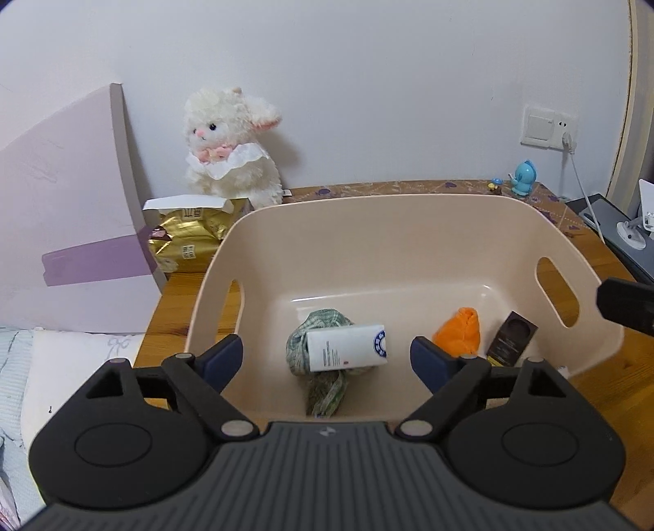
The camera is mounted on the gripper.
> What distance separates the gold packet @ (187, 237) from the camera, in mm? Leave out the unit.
368
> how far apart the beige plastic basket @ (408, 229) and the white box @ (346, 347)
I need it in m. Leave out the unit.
0.136
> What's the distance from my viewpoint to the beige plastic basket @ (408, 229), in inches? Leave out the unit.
11.3
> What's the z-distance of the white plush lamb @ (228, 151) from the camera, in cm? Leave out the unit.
39.6
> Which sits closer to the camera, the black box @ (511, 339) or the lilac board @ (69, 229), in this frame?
black box
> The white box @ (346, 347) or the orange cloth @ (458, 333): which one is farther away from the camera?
orange cloth
